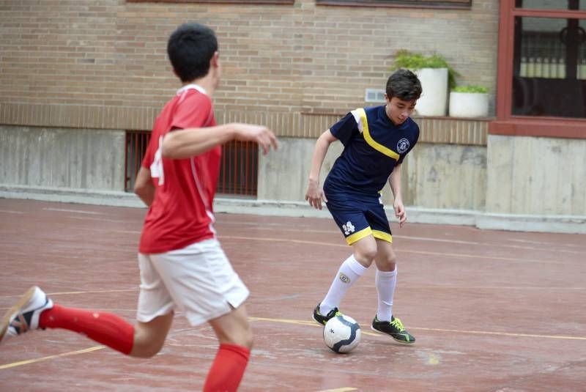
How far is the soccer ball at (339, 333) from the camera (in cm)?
744.9
